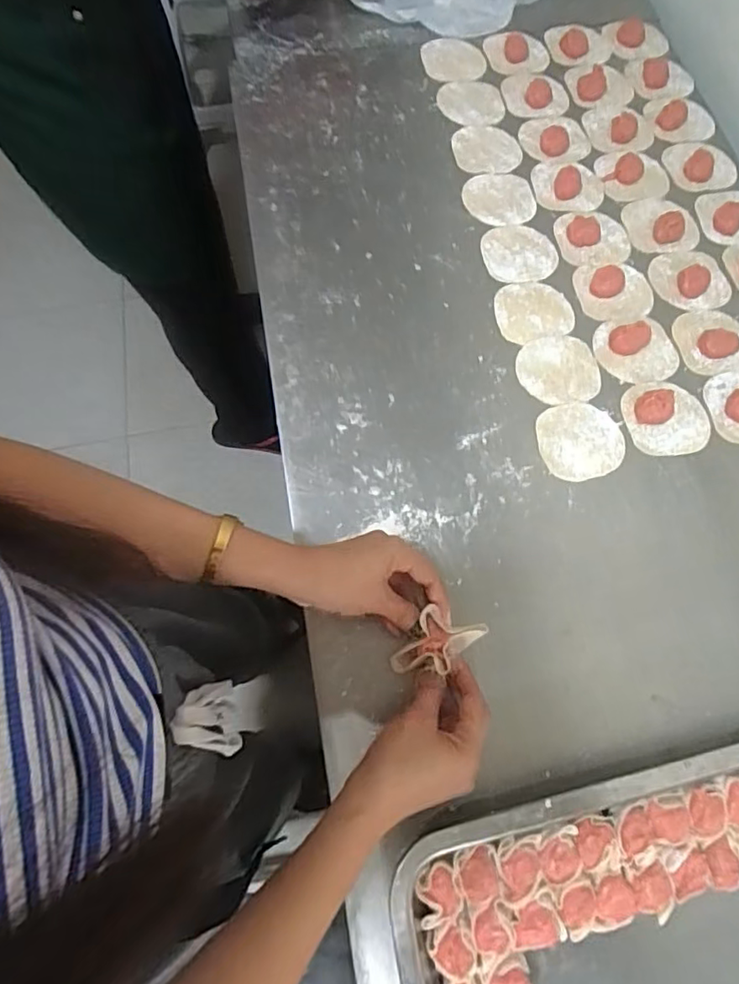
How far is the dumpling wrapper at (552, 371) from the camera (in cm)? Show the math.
Endpoints: (515, 373), (600, 373)
True span ≈ 8.7 cm
Span in the image = 600 - 515 = 85 px
Focal length ≈ 570 px
Distance from the camera = focal length · true span / span in the image = 570 · 8.7 / 85 = 58.3 cm
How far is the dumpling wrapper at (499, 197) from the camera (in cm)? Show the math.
Endpoints: (461, 200), (535, 200)
True span ≈ 8.8 cm
Span in the image = 535 - 461 = 74 px
Distance from the camera = focal length · true span / span in the image = 570 · 8.8 / 74 = 67.8 cm
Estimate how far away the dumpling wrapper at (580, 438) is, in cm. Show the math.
Endpoints: (537, 443), (625, 443)
True span ≈ 8.6 cm
Span in the image = 625 - 537 = 88 px
Distance from the camera = focal length · true span / span in the image = 570 · 8.6 / 88 = 55.7 cm
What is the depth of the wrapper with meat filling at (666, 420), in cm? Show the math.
Endpoints: (623, 420), (709, 420)
True span ≈ 8.5 cm
Span in the image = 709 - 623 = 86 px
Distance from the camera = focal length · true span / span in the image = 570 · 8.5 / 86 = 56.3 cm
